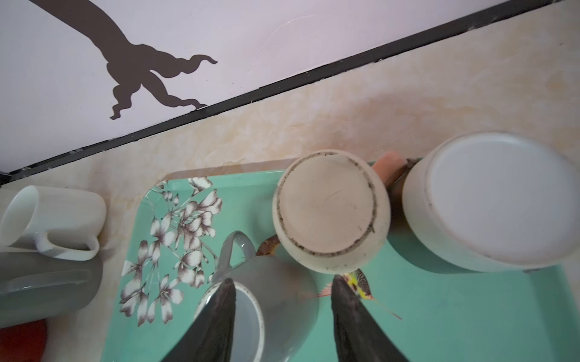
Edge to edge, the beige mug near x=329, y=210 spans 3 in.
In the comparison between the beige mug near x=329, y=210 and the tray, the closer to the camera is the beige mug.
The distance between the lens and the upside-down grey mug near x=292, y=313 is 6 in.
